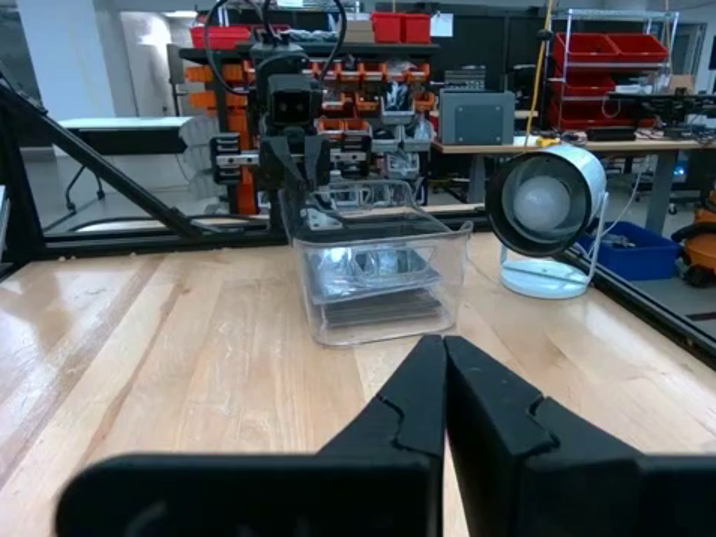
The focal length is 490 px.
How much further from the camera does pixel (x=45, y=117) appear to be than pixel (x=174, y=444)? ~13.0 inches
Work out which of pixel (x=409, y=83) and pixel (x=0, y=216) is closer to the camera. pixel (x=0, y=216)
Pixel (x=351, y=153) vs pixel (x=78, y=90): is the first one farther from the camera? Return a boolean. false
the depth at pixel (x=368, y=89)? ~83.6 inches
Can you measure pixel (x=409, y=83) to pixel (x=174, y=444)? ~80.5 inches
